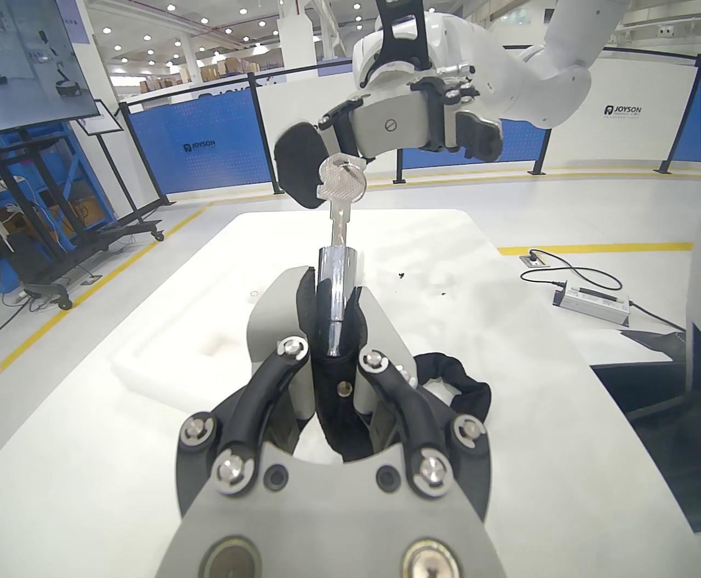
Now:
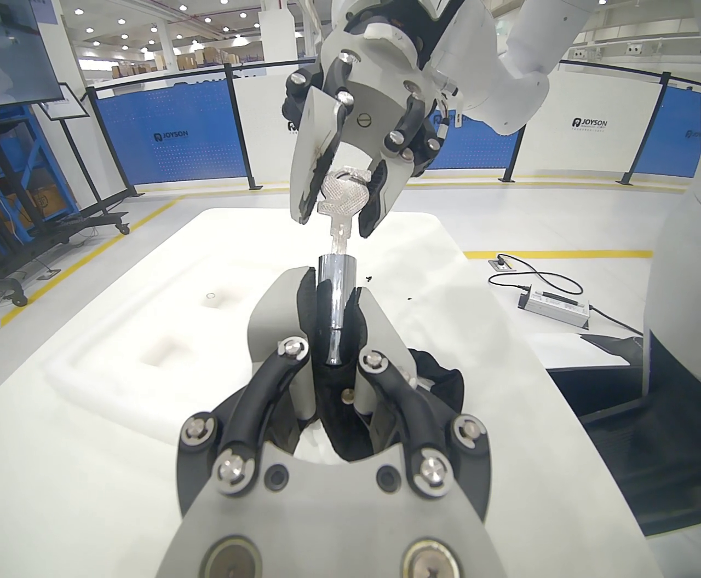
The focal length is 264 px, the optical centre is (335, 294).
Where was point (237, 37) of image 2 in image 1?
[257, 46]
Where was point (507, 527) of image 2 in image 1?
[549, 510]
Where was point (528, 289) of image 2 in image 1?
[563, 285]
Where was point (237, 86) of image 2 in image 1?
[260, 94]
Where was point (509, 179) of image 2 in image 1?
[539, 172]
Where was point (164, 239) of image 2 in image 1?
[196, 244]
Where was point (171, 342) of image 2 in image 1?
[221, 336]
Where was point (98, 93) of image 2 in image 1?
[130, 108]
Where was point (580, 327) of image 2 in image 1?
[620, 323]
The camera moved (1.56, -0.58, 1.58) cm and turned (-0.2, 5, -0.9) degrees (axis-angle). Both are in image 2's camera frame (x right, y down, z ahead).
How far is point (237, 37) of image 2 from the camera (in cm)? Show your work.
Match in image 1: (257, 46)
Lens distortion: too large to triangulate
Depth by eye ≈ 350.6 cm
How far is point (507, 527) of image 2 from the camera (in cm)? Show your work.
Match in image 1: (549, 510)
Lens distortion: too large to triangulate
Depth by eye ≈ 16.8 cm
